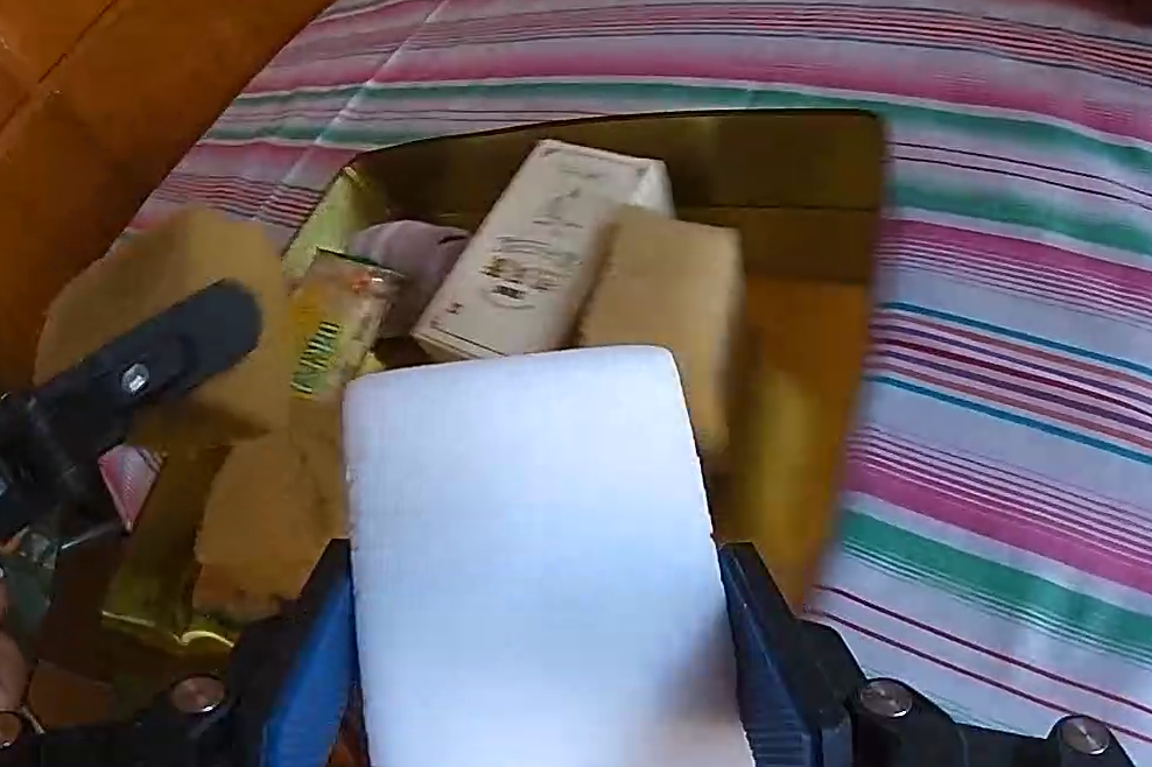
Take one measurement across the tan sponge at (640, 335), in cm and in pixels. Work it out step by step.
Real span: about 4.7 cm
Opposite edges: (576, 328), (736, 346)
Span in pixels = sqrt((736 - 576)^2 + (346 - 328)^2) = 161 px
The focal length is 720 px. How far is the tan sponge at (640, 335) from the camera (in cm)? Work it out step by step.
Distance from the camera = focal length * real span / span in pixels = 720 * 4.7 / 161 = 21.0 cm
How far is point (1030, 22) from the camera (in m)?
0.256
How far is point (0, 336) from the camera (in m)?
0.657
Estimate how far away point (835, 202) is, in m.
0.255
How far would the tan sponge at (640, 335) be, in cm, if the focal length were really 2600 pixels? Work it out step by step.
Distance from the camera = focal length * real span / span in pixels = 2600 * 4.7 / 161 = 75.9 cm
